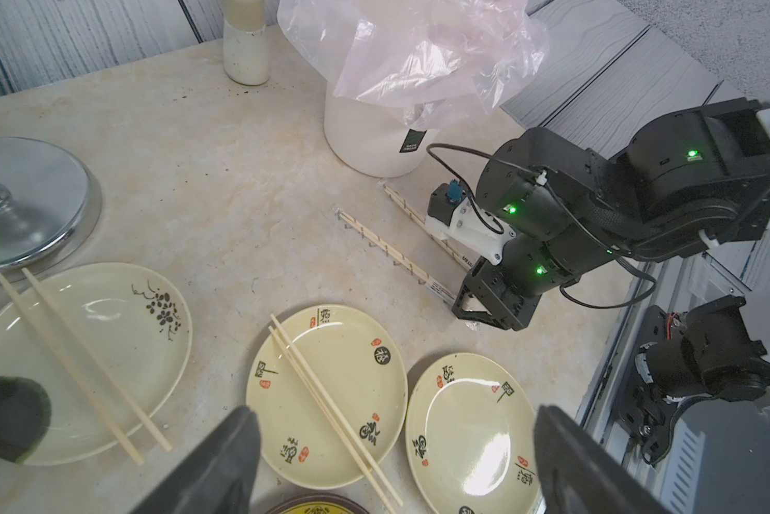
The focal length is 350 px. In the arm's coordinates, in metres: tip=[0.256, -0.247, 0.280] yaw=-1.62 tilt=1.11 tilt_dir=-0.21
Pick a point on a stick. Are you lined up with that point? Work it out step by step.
Stick: pixel (42, 292)
Going straight down, the gripper lands at: (300, 464)
Gap right in the image ~ -0.234 m
Gap up in the image ~ 0.113 m
Image right, in the arm's axes = (cos(yaw), sin(yaw)) = (cos(-1.62), sin(-1.62)) = (-0.049, -0.999)
Image up, in the arm's axes = (-sin(yaw), cos(yaw)) = (0.999, -0.049)
Move = gap right * image right + gap up * image up = -0.234 * (-0.049, -0.999) + 0.113 * (0.999, -0.049) = (0.124, 0.228) m
Target = tip + move = (0.256, -0.247) + (0.124, 0.228) = (0.380, -0.019) m
Distance to move = sqrt(0.124**2 + 0.228**2) = 0.260 m
Lined up (within 0.02 m)? 0.260 >= 0.02, so no
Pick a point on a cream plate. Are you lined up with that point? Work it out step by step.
Cream plate: pixel (350, 350)
Going straight down, the gripper lands at: (300, 464)
Gap right in the image ~ 0.038 m
Gap up in the image ~ 0.092 m
Image right, in the arm's axes = (cos(yaw), sin(yaw)) = (cos(-1.62), sin(-1.62)) = (-0.049, -0.999)
Image up, in the arm's axes = (-sin(yaw), cos(yaw)) = (0.999, -0.049)
Move = gap right * image right + gap up * image up = 0.038 * (-0.049, -0.999) + 0.092 * (0.999, -0.049) = (0.090, -0.042) m
Target = tip + move = (0.256, -0.247) + (0.090, -0.042) = (0.346, -0.289) m
Distance to move = sqrt(0.090**2 + (-0.042)**2) = 0.099 m
Lined up (within 0.02 m)? 0.099 >= 0.02, so no
